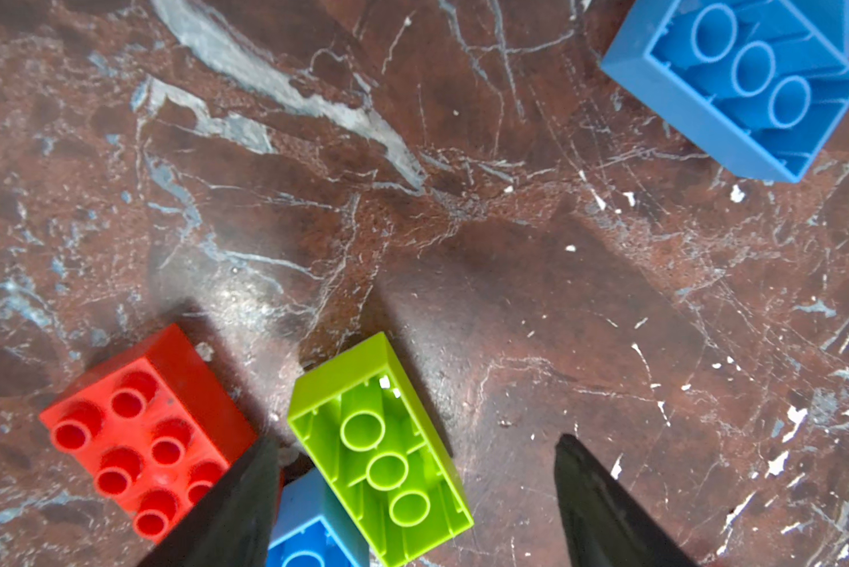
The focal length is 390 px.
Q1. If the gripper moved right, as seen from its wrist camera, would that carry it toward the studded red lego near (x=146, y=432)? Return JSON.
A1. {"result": "no"}

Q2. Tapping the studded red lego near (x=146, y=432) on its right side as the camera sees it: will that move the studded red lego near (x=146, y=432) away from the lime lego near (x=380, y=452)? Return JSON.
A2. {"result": "yes"}

